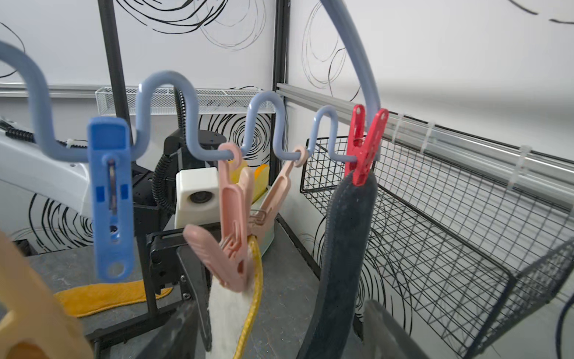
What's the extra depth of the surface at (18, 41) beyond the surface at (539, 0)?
My estimate is 26.9 cm.
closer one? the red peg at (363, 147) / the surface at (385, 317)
The surface at (385, 317), by the look of it.
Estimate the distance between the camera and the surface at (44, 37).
The surface at (44, 37) sits about 54.0 cm away.
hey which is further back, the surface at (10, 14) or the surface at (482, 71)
Looks like the surface at (10, 14).
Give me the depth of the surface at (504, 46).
It's 28.8 cm away.
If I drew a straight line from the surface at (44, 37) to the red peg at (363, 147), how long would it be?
Roughly 79.0 cm in a straight line.
